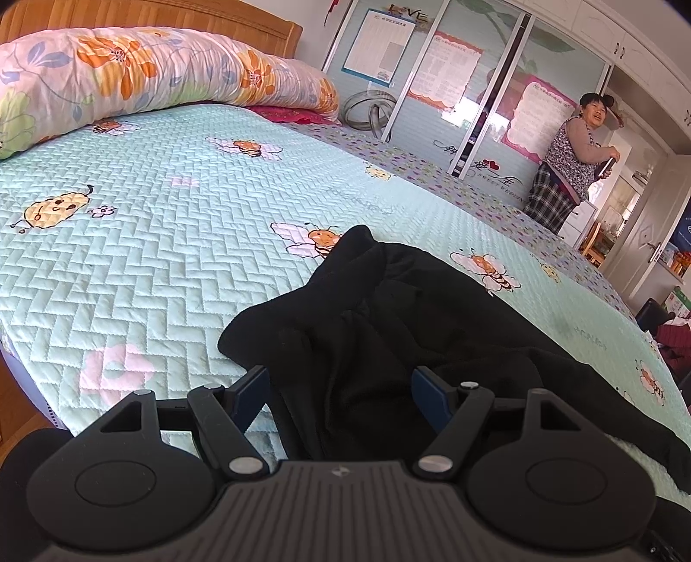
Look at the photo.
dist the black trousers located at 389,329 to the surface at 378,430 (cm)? Approx. 9.9 centimetres.
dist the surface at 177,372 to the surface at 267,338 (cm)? Approx. 6.7 centimetres.
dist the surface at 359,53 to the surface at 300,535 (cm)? Approx. 278.4 centimetres.
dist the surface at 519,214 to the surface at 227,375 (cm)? Approx. 156.1 centimetres.
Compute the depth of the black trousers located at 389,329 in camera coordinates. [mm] Approx. 267 millimetres.
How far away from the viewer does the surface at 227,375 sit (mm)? Approx. 206 millimetres.
